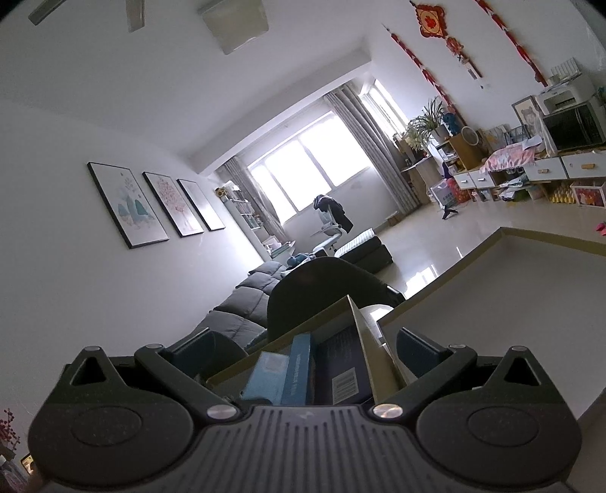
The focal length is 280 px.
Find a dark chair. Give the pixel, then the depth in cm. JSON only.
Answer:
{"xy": [326, 288], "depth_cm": 100.2}

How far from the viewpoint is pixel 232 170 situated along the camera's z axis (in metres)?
4.432

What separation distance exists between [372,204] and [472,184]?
2.115m

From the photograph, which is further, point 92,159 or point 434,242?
point 434,242

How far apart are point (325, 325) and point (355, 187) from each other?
4471mm

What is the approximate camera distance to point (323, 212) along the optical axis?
429.7 centimetres

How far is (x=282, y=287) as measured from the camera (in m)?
1.037

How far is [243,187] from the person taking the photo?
4.474 metres

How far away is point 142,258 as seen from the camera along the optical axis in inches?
59.61

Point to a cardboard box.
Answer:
(364, 349)

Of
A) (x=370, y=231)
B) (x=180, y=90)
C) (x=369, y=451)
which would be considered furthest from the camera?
(x=370, y=231)

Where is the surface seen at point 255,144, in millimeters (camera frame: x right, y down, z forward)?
(-868, -1978, 4426)

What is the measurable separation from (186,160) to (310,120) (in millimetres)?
2150

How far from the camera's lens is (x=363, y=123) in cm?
417.0

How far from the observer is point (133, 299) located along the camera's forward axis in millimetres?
1265

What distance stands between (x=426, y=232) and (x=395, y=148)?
1957mm

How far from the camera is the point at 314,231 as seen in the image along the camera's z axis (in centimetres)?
470.5

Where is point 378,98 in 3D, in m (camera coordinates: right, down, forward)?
(1.129, -2.623, 3.909)

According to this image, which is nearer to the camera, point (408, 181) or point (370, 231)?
point (370, 231)
